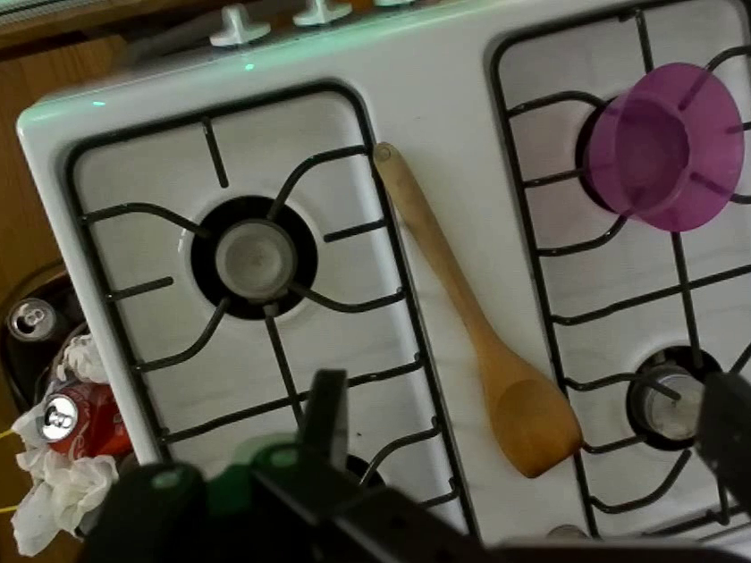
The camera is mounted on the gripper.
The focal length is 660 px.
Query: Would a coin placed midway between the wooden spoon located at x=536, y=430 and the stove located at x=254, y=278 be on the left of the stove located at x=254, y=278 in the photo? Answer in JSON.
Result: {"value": "no"}
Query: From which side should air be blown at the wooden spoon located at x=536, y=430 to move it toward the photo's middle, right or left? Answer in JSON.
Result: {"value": "right"}
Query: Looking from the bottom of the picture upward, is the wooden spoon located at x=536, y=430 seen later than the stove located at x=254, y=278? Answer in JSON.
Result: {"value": "no"}
